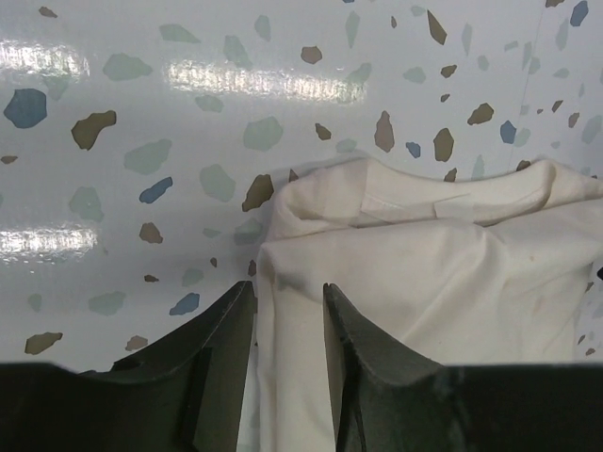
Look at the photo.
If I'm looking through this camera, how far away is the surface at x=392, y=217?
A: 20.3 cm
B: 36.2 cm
A
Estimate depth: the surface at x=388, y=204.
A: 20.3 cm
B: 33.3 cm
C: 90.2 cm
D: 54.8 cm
A
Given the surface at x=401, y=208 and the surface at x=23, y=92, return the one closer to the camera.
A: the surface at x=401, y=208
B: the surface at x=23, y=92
B
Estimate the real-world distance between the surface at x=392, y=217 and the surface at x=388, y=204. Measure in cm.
0.8 cm
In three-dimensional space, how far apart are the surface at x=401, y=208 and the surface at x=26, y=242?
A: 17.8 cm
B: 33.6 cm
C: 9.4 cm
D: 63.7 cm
A
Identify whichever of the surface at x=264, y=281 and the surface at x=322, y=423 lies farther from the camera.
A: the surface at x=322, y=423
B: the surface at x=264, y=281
A
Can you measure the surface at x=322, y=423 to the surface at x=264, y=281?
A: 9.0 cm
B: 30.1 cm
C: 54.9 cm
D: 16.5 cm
A
